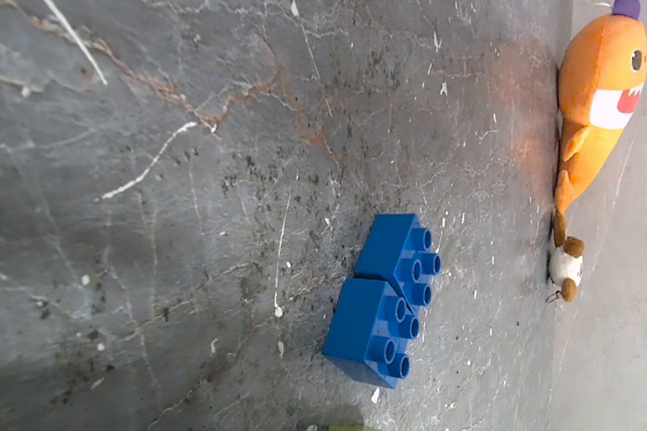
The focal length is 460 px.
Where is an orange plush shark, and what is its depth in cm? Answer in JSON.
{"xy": [603, 70], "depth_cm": 51.9}
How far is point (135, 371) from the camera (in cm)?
10.9
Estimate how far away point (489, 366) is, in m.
0.378
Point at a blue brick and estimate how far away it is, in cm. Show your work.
Pixel: (399, 261)
Edges: (365, 243), (437, 273)
Span in the image = sqrt((437 - 365)^2 + (273 - 243)^2) = 78 px
True span: about 3.4 cm
Distance from the camera = focal length * true span / span in the image = 460 * 3.4 / 78 = 20.1 cm
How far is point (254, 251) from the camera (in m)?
0.140
